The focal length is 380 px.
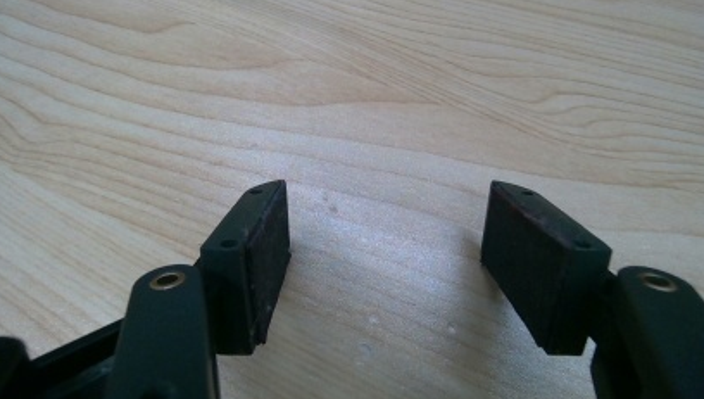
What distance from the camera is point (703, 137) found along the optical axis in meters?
0.128

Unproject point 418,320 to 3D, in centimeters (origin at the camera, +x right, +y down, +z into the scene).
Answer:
(1.8, 3.2, 10.0)

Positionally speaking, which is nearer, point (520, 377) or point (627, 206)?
point (520, 377)

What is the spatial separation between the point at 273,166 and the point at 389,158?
3.8 cm

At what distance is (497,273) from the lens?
10.0 centimetres

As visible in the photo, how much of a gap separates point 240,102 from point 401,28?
0.074 metres

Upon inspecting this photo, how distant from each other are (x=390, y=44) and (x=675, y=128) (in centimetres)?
10.8

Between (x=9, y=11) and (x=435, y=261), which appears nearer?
(x=435, y=261)

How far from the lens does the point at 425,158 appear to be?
0.124m

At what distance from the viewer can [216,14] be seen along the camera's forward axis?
0.160 meters

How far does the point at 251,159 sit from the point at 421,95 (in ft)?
0.215

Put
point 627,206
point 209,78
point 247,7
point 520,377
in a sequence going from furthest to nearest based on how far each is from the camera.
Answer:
point 247,7
point 209,78
point 627,206
point 520,377

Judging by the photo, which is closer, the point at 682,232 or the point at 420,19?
the point at 682,232

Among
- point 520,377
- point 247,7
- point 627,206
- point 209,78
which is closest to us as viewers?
point 520,377

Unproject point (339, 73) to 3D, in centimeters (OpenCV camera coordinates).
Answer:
(-0.5, -4.8, 14.3)

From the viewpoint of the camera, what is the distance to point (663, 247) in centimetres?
10.9

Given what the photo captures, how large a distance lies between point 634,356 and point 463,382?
47 mm

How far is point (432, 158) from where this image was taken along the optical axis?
0.408 ft

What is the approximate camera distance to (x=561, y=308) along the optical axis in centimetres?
6.9

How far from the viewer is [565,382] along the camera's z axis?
0.303ft

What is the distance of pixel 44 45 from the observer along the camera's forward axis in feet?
0.494

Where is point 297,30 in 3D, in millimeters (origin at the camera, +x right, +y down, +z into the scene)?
(-22, -70, 155)

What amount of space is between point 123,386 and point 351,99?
0.367ft
